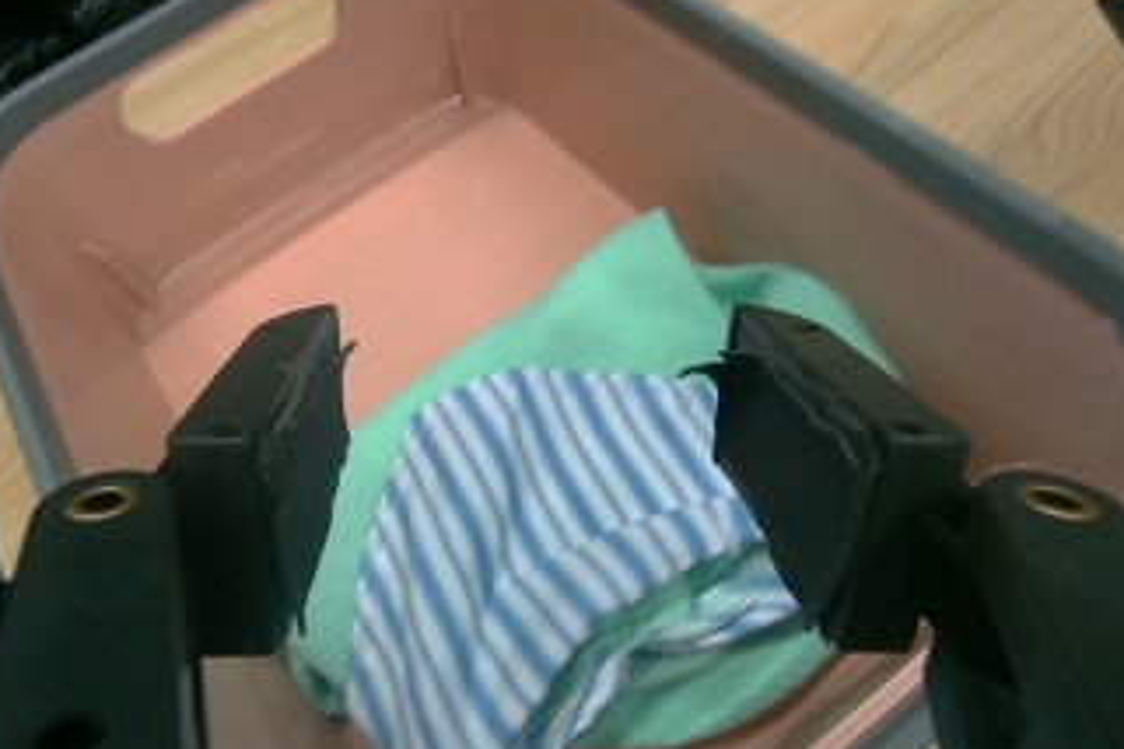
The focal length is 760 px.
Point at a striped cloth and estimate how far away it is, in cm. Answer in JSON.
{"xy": [558, 498], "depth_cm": 20.2}
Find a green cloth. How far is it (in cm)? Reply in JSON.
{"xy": [632, 313], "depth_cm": 22.6}
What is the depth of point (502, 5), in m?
0.268
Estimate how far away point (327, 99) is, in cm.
28.6
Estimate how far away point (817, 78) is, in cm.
17.7
